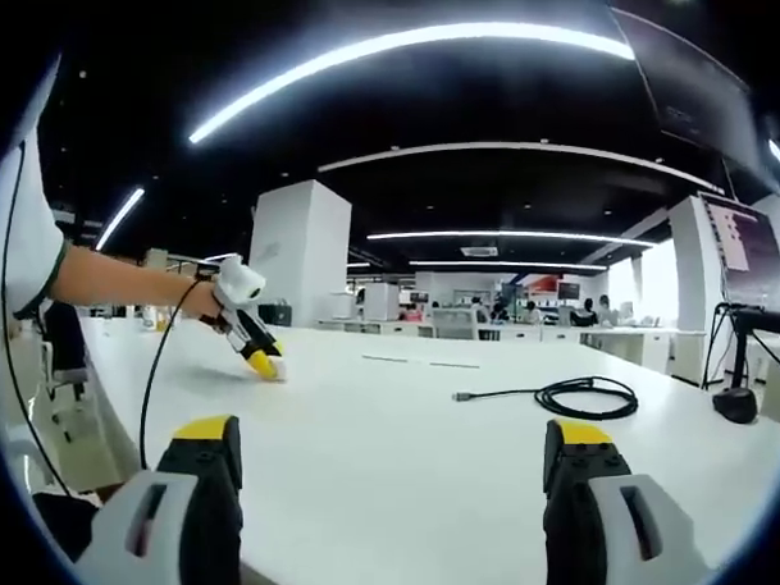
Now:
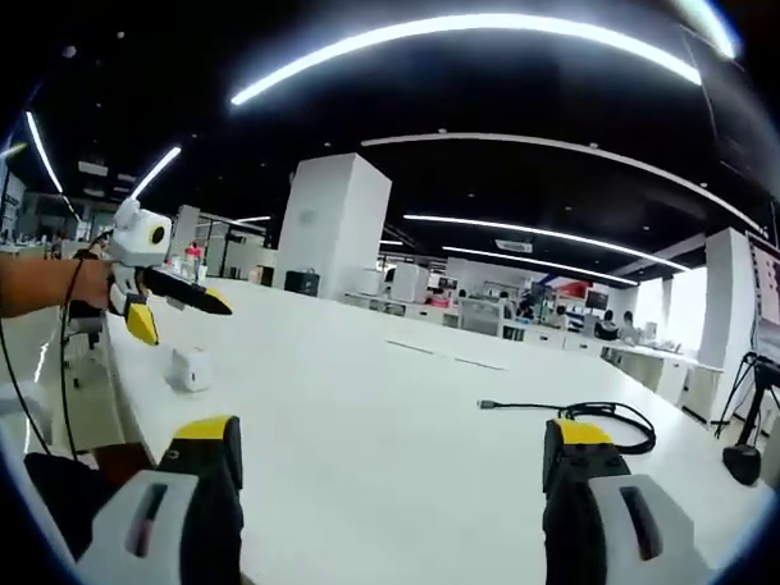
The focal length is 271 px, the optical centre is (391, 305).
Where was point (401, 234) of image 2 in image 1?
[367, 255]
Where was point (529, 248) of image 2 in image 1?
[495, 251]
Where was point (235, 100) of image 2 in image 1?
[193, 137]
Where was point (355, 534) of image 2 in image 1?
[351, 514]
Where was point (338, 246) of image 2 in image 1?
[306, 274]
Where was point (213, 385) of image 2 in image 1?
[204, 409]
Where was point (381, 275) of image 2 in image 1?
[352, 298]
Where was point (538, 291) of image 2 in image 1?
[509, 291]
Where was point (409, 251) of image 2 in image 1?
[376, 271]
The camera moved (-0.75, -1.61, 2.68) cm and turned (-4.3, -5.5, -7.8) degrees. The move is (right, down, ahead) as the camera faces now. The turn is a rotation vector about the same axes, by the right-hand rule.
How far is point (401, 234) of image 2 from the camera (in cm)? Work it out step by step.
Match in image 1: (367, 255)
Lens distortion: small
With the camera's turn undone = (367, 255) rotated by (4.3, 5.5, 7.8) degrees = (401, 233)
Parallax in y = 233 - 234 = -1 px, too small to triangulate
Estimated depth: about 541.4 cm
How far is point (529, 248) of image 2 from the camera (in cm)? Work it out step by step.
Match in image 1: (495, 251)
Lens distortion: too large to triangulate
Estimated depth: about 479.6 cm
